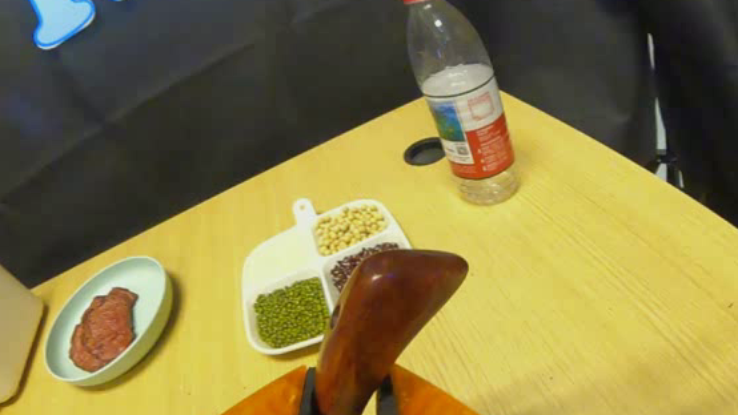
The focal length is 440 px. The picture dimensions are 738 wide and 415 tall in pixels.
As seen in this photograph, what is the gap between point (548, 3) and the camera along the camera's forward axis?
54.0 centimetres

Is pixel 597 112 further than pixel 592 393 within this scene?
Yes

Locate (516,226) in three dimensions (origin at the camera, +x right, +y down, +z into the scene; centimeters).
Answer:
(11.8, 1.8, 32.8)

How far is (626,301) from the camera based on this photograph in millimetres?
235

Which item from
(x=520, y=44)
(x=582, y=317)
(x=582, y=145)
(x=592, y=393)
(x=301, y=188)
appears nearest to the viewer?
(x=592, y=393)

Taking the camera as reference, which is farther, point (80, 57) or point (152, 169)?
point (152, 169)

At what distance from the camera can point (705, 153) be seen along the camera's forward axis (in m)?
0.50

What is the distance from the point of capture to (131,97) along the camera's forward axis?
57.1 cm

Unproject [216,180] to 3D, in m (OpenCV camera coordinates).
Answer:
(-0.252, -0.050, 0.676)

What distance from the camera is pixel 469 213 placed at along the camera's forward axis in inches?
14.31

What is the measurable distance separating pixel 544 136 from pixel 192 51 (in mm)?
498

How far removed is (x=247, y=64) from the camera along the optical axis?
58.6 cm

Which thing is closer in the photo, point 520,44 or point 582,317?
point 582,317

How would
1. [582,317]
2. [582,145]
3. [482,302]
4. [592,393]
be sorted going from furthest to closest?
1. [582,145]
2. [482,302]
3. [582,317]
4. [592,393]

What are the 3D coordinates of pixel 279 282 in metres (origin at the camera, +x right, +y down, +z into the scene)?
(-0.079, 0.076, 0.369)

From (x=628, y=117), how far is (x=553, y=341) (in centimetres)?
53.4

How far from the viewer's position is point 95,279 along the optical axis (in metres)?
0.48

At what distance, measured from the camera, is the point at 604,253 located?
27.3cm

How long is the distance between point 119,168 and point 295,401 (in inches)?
25.99

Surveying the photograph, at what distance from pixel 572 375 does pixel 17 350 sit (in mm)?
631

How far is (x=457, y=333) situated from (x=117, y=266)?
43.6 cm

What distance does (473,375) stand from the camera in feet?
0.80

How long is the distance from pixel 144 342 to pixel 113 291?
13.1 centimetres
